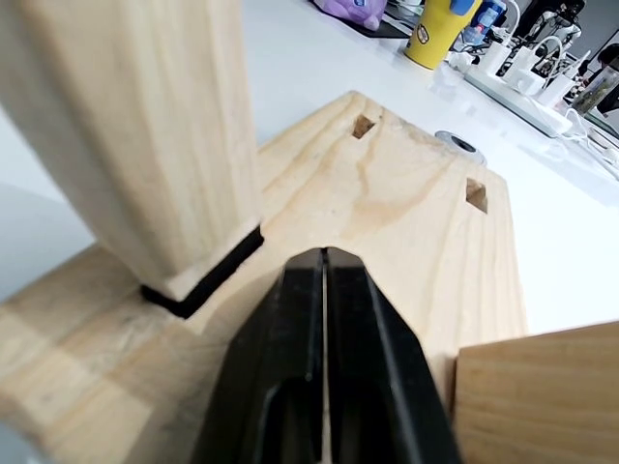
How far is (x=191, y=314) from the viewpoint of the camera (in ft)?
0.262

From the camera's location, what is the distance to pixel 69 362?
65mm

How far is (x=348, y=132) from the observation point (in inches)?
6.93

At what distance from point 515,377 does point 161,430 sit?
0.301ft

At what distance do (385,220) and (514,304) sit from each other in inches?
2.65

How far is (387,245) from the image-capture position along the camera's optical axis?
0.406 feet

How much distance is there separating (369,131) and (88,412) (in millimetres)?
185

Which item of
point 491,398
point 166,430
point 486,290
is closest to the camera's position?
point 166,430

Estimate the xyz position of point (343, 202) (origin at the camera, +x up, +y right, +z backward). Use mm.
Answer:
(19, 13, -131)

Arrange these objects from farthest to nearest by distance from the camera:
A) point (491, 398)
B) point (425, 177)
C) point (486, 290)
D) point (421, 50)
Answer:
point (421, 50) → point (425, 177) → point (486, 290) → point (491, 398)

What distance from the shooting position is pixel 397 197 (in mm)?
148

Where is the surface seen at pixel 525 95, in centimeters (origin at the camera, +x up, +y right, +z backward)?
(29.5, 41.4, -57.2)

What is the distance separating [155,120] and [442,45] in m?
0.630

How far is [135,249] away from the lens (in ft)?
0.207

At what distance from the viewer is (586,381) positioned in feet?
0.223

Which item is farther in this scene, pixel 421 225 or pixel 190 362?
pixel 421 225

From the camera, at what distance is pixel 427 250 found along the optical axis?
131 millimetres

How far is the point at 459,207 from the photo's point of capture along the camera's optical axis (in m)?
0.165

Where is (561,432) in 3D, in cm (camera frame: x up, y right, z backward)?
(-4.3, 5.7, -6.7)

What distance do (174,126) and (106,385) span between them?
0.188 feet

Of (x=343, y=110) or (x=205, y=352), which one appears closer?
(x=205, y=352)

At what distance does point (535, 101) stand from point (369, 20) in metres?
0.354

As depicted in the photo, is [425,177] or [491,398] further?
[425,177]
